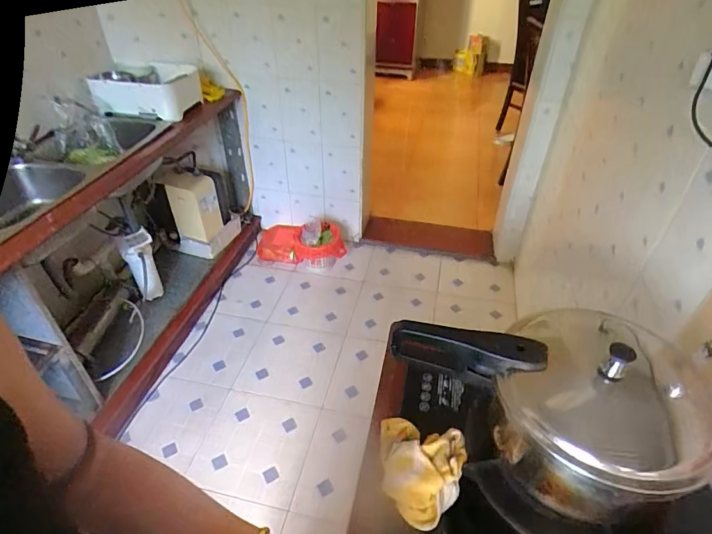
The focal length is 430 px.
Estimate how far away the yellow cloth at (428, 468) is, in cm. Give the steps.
Edges: (414, 424), (414, 529)
True span ≈ 14.5 cm
Apparent span = 529 − 424 = 105 px
Depth = focal length × true span / apparent span = 430 × 14.5 / 105 = 59.4 cm
